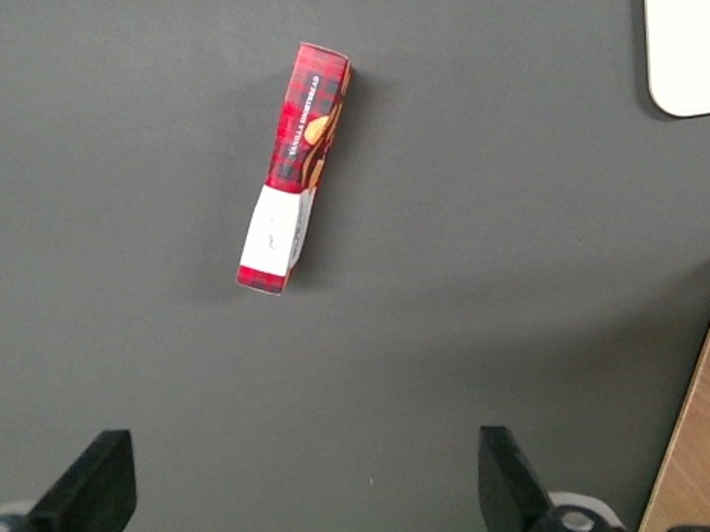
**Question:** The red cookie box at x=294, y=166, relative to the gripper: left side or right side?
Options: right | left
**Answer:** left

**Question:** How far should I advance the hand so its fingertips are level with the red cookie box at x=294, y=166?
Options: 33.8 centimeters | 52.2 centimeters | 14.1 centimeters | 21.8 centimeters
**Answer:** 33.8 centimeters

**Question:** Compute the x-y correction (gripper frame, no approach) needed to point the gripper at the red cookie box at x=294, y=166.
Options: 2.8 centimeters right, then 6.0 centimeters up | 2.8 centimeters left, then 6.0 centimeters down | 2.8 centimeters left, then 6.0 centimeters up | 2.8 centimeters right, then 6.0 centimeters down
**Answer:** 2.8 centimeters left, then 6.0 centimeters up

